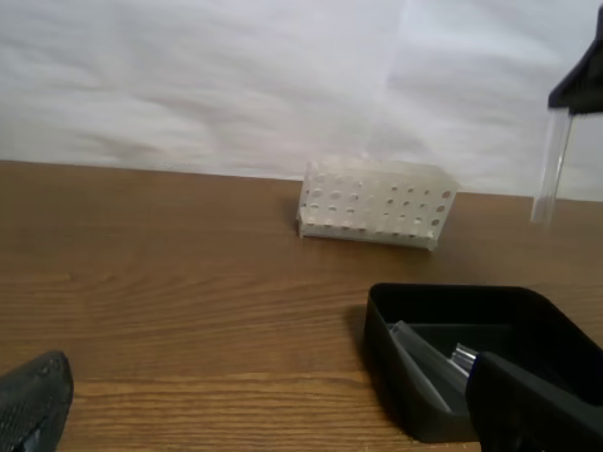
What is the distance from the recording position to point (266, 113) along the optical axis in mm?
600

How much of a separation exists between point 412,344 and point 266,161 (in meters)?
0.372

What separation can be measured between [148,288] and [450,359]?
27.9 cm

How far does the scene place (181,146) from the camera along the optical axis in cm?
59.9

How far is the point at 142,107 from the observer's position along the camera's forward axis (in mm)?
559

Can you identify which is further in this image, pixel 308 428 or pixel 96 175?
pixel 96 175

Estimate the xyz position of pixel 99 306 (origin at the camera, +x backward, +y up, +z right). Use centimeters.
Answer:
(-34.5, -7.2, -17.8)

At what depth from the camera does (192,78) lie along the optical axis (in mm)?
554

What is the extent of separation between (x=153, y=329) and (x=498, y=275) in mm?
409

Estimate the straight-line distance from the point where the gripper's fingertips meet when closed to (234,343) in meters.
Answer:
0.257

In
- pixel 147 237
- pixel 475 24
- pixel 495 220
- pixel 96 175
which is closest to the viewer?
pixel 147 237

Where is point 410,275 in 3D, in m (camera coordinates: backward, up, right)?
(-0.482, -0.057, 0.124)

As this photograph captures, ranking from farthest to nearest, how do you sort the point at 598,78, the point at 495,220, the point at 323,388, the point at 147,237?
the point at 495,220, the point at 147,237, the point at 323,388, the point at 598,78

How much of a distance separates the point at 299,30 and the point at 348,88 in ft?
0.359

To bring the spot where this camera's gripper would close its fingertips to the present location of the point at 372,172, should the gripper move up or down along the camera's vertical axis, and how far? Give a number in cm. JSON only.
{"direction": "up", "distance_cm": 9.9}

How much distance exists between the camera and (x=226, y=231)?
0.494 metres

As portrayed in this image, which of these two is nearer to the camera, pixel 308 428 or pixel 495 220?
pixel 308 428

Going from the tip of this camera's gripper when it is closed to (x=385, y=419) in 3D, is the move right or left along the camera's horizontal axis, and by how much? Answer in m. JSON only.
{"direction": "right", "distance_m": 0.069}

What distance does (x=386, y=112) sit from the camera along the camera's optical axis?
63.9 cm

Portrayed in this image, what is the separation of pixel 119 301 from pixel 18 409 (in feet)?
0.992

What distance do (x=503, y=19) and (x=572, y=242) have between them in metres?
0.344

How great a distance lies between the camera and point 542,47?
0.640 m

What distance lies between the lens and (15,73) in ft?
1.647

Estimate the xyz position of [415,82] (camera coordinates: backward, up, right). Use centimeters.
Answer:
(-62.6, 21.6, 16.8)

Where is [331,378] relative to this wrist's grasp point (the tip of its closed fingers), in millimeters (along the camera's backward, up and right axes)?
(-232, -86, 31)

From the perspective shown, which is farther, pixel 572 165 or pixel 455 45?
pixel 572 165

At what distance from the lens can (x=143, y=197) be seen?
53.1 centimetres
